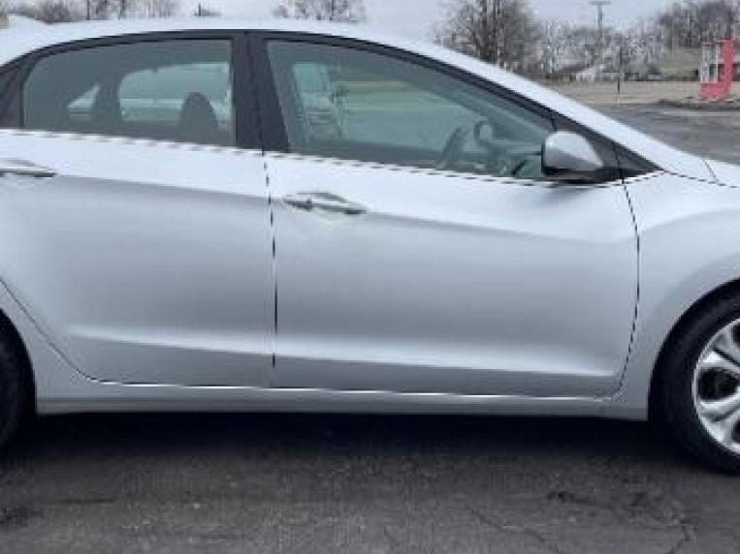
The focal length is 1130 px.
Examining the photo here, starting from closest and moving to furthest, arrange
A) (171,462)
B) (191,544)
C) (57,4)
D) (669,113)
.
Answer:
1. (191,544)
2. (171,462)
3. (669,113)
4. (57,4)

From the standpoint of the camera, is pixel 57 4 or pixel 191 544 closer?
pixel 191 544

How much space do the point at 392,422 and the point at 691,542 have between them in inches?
56.2

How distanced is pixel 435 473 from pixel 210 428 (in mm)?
993

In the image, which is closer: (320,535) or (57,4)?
(320,535)

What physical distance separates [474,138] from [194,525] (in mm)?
1641

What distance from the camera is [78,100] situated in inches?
156

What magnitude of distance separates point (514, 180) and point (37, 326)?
5.65 ft

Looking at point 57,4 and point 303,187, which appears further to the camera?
point 57,4

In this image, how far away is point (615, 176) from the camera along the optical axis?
3.91m

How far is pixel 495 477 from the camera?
4.03m

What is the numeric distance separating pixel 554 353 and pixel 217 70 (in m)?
1.55

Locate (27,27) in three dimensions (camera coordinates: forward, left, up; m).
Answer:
(4.26, 1.30, 0.95)

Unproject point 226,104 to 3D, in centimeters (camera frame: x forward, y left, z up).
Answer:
(395, 50, 61)

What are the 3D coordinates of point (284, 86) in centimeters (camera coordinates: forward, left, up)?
(397, 30, 67)

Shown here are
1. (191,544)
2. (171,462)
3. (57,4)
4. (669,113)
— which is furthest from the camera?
(57,4)

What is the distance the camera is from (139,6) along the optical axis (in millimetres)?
77922

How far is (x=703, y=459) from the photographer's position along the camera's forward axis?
4.03 m

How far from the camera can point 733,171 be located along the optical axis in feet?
13.7

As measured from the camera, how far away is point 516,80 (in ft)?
13.4

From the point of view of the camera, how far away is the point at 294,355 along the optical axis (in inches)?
153

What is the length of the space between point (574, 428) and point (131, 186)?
6.61 ft

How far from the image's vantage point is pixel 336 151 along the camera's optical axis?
3895 mm
